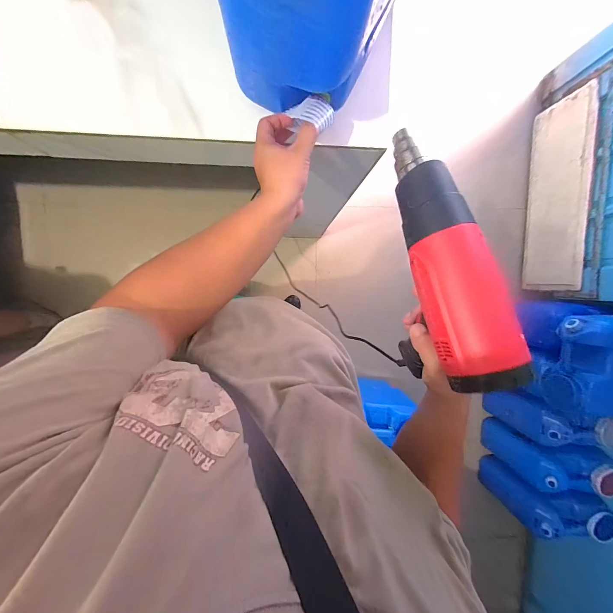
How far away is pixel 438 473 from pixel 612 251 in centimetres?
125.0

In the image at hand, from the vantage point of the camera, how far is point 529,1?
143.9cm

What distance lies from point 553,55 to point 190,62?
6.080ft

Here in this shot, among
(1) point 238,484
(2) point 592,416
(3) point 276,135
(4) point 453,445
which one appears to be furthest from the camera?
(4) point 453,445

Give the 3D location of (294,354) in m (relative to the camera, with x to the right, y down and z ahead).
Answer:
(-0.015, 0.063, 0.366)

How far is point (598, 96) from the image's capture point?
1108mm

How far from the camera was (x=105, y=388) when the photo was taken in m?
0.200

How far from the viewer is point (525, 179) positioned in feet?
4.754

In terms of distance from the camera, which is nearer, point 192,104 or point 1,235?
point 192,104

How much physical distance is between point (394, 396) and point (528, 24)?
191.2 cm

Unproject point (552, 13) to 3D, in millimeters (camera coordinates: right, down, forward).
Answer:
(1146, -1359, 1388)

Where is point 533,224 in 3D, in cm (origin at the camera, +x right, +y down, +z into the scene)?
(108.1, -38.5, 137.6)

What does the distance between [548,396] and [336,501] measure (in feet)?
4.193

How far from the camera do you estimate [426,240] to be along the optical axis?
27.0cm

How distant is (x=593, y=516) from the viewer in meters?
1.143

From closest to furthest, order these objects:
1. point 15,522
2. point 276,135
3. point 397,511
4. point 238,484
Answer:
point 15,522
point 238,484
point 397,511
point 276,135

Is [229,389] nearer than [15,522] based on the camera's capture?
No

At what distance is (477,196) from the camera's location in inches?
69.38

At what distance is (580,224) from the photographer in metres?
1.161

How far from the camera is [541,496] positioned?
1145mm

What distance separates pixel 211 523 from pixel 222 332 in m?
0.228

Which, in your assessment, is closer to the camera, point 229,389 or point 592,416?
point 229,389

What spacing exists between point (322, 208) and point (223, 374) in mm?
1054
